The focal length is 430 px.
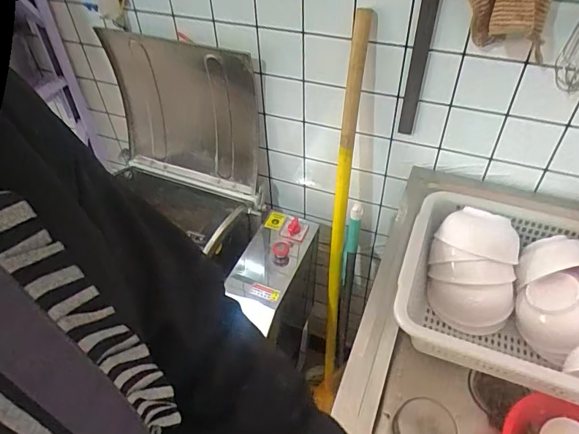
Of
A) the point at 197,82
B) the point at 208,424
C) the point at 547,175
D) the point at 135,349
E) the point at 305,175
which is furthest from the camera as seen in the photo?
the point at 305,175

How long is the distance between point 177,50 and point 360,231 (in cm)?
64.3

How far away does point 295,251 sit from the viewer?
3.554 ft

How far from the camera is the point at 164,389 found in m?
0.262

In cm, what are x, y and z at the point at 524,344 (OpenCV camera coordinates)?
(41.9, 22.7, 76.7)

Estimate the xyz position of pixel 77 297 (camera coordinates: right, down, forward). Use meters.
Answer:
(-0.104, 0.040, 0.211)

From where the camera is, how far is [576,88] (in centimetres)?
71.5

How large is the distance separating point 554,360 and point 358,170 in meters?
0.551

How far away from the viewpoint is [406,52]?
818mm

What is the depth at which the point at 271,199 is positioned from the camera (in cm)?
123.6

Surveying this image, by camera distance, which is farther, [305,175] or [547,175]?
[305,175]

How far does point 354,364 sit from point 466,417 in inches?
11.89

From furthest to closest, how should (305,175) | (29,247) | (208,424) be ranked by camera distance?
(305,175) > (208,424) > (29,247)

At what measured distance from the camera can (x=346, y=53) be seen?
0.834m

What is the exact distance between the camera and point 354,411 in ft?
1.970

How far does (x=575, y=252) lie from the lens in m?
0.745

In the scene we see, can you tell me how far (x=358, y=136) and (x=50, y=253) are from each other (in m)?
0.837

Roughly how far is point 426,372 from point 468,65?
56.9 centimetres

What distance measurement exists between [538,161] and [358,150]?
36.7 centimetres

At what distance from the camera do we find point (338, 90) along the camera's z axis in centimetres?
90.5

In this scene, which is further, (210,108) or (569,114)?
(210,108)

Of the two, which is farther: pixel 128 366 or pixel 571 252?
pixel 571 252

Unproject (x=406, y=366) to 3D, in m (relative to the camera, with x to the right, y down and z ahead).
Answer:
(0.222, 0.283, 0.815)
